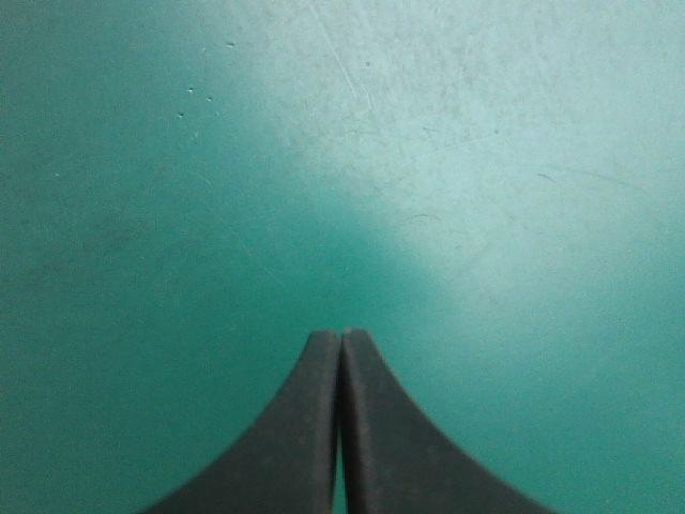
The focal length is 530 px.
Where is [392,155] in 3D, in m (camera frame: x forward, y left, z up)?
(0.260, -0.027, 0.037)

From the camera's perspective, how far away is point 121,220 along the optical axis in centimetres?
26.9

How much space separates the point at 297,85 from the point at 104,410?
0.192m

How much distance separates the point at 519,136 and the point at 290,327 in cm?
14.6

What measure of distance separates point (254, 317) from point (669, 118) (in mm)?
222

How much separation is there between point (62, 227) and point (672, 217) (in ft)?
0.981

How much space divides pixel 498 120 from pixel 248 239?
0.135 meters

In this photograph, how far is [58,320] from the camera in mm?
273

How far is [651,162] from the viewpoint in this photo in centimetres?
25.4

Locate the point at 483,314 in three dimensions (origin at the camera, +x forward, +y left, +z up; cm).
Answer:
(26.1, -7.1, -4.1)

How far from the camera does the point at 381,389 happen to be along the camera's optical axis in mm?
90

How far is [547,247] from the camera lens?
0.847ft

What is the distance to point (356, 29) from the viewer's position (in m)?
0.258

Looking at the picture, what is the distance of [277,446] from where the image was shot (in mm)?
73

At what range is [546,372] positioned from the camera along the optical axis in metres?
0.260

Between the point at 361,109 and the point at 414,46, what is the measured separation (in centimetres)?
3.9

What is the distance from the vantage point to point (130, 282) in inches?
10.63

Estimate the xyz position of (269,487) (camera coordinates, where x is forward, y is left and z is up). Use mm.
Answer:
(63, 8, -30)
